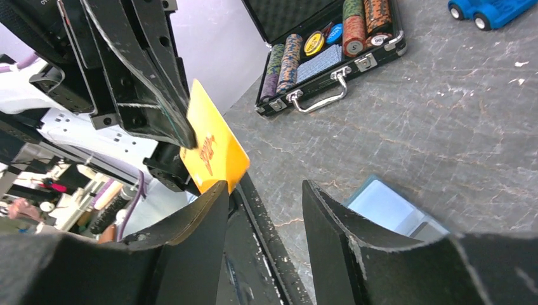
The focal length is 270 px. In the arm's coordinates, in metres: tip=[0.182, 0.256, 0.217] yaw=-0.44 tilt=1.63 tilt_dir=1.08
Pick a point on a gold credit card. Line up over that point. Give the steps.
Gold credit card: at (217, 161)
Going straight down, the gripper lands at: (265, 185)
Gap right in the picture: about -0.018 m
Gap up in the picture: about 0.012 m
Picture right, in the arm's axes = (cos(yaw), sin(yaw)) = (cos(-0.44), sin(-0.44)) = (0.905, -0.426)
Picture up, in the arm's axes = (-sin(yaw), cos(yaw)) = (0.426, 0.905)
Move = gap right * picture right + gap up * picture up = -0.018 * (0.905, -0.426) + 0.012 * (0.426, 0.905) = (-0.011, 0.019) m
Target = tip + move = (0.182, 0.256) + (-0.011, 0.019) = (0.171, 0.275) m
Distance to move = sqrt((-0.011)^2 + 0.019^2) = 0.022 m
Lined up before the move (within 0.02 m)? 0.022 >= 0.02, so no
